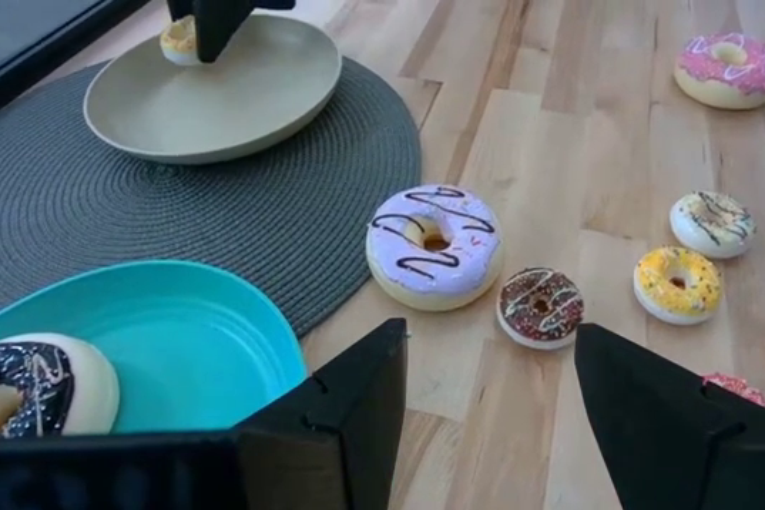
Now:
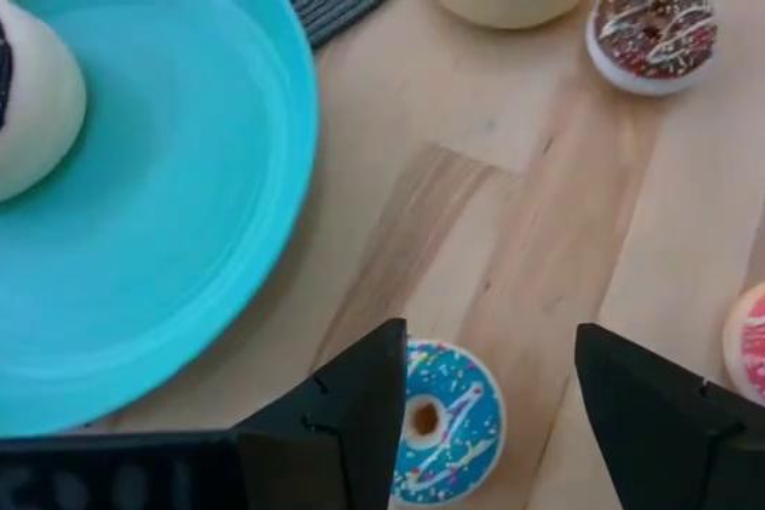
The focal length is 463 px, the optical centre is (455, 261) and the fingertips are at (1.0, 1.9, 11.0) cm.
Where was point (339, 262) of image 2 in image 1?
out of view
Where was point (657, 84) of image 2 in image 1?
[551, 343]
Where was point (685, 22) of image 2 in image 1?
[560, 299]
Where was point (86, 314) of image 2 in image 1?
out of view
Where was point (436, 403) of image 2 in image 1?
out of view
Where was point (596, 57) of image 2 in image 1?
[506, 329]
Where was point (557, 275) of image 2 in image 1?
[502, 502]
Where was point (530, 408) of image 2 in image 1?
out of view
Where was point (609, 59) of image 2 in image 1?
[514, 330]
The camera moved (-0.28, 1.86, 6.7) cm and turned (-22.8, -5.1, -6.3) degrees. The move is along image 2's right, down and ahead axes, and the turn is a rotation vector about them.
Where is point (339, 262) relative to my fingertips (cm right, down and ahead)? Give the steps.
Match in image 1: out of view, so can't triangulate
Estimated depth ≈ 16.8 cm
Right of the camera = (x - centre x) × depth / focal length = (339 - 455) × 16.8 / 463 = -4.2 cm
Down from the camera = (y - centre y) × depth / focal length = (262 - 261) × 16.8 / 463 = 0.0 cm
Offset = (right, down, depth) - fingertips = (-4.2, 0.0, 16.8) - (1.0, 1.9, 11.0) = (-5.2, -1.9, 5.8) cm
Is that point where the fingertips would close? no
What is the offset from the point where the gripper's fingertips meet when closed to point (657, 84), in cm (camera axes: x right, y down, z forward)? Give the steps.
Match in image 1: (551, 343)
Lens distortion: small
Corrected for the turn = (551, 343) rotated by (22.8, 5.1, 6.3) degrees = (596, 169)
Parallax in y = 169 - 84 = 85 px
Pixels from centre = 169 - 261 = -92 px
Depth = (focal length × move down - pixels from centre × move ahead) / parallax = (463 × 1.86 - (-92) × 6.7) / 85 = (861.18 - (-616.4)) / 85 = 1477.58 / 85 = 17.4 cm
Right of the camera = (x - centre x) × depth / focal length = (657 - 455) × 17.4 / 463 = 7.6 cm
Down from the camera = (y - centre y) × depth / focal length = (84 - 261) × 17.4 / 463 = -6.7 cm
Offset = (right, down, depth) - fingertips = (7.6, -6.7, 17.4) - (1.0, 1.9, 11.0) = (6.6, -8.6, 6.4) cm
Is that point where the fingertips would close? no
